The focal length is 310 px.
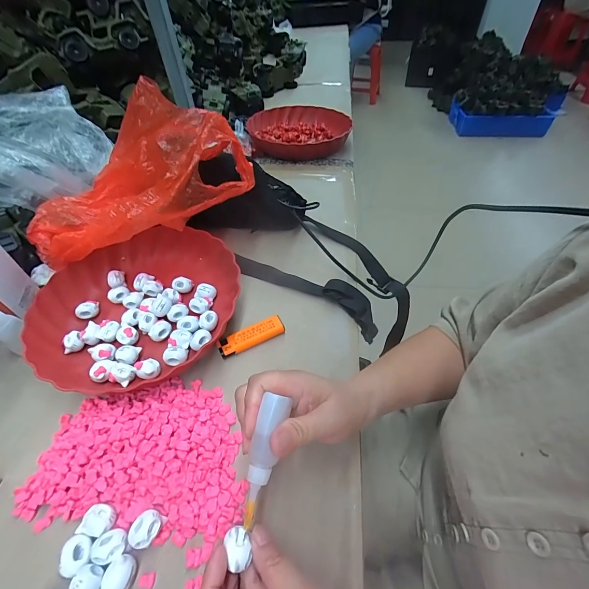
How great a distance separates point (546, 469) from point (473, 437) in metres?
0.052

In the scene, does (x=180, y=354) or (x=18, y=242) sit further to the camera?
(x=18, y=242)

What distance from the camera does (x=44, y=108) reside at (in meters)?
0.431

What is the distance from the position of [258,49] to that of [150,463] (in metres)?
1.482

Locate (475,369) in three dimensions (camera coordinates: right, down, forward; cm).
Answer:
(15.0, 6.2, 25.7)

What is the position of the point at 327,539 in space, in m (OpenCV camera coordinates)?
(0.027, 0.201, 0.255)

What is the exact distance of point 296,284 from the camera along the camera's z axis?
44.0 centimetres

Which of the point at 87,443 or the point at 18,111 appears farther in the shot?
the point at 18,111

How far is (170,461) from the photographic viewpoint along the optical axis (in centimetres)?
27.3

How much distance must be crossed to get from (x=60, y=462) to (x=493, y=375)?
0.379 m

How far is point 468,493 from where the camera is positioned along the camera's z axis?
23.0 centimetres

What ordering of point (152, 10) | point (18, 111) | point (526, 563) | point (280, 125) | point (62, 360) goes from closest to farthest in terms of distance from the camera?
point (526, 563) < point (62, 360) < point (18, 111) < point (152, 10) < point (280, 125)

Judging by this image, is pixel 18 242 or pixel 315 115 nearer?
pixel 18 242

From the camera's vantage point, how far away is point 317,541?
253 millimetres

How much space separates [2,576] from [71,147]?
0.497 meters

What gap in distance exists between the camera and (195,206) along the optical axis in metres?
0.383

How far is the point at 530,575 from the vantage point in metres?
0.187

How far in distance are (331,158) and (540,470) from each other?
661mm

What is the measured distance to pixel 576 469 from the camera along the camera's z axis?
178 millimetres

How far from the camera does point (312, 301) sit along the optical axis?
1.371 feet

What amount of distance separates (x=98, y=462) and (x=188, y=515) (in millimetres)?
95

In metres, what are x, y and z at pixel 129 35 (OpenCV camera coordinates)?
(-0.375, -0.588, 0.707)

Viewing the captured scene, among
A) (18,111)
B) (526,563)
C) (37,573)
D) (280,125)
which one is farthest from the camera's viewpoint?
(280,125)
